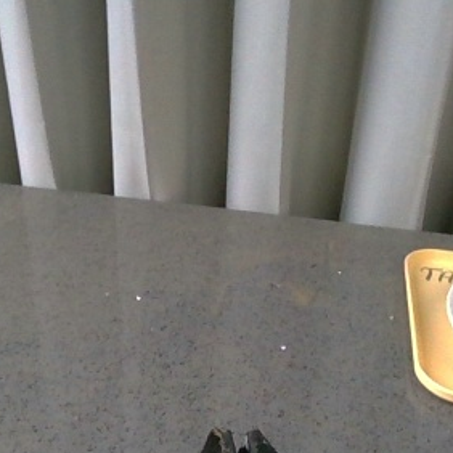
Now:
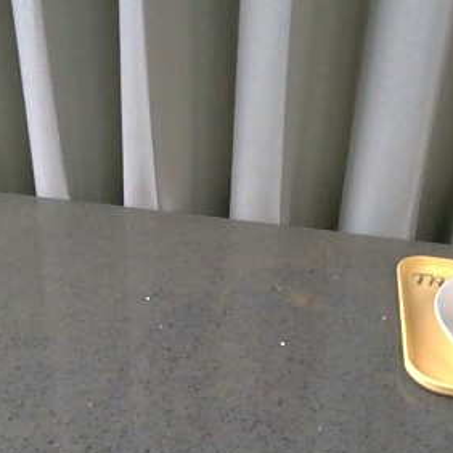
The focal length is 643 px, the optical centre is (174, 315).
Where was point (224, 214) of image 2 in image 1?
[220, 203]
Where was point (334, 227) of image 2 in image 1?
[337, 216]
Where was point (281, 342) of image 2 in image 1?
[282, 346]
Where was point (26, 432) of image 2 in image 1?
[5, 451]
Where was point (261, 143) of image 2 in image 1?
[258, 129]
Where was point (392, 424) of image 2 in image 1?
[403, 438]
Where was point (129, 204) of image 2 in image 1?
[119, 193]
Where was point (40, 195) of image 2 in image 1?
[26, 184]
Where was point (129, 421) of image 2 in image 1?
[117, 437]
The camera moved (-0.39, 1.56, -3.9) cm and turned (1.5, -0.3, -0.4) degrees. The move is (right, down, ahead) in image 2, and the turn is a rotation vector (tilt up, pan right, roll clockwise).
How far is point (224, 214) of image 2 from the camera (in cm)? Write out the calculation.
Match in image 1: (220, 203)
Lens distortion: small
Without the rotation = (220, 203) rotated by (-1.5, 0.3, 0.4) degrees = (224, 221)
Disparity in y = 221 - 214 = 7 px, too small to triangulate
Depth by eye ≈ 79.7 cm
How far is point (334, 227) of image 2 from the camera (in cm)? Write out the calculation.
Match in image 1: (337, 216)
Lens distortion: small
Without the rotation = (337, 216) rotated by (-1.5, 0.3, 0.4) degrees = (341, 234)
Disparity in x = 341 - 334 = 7 px, too small to triangulate
Depth by eye ≈ 77.7 cm
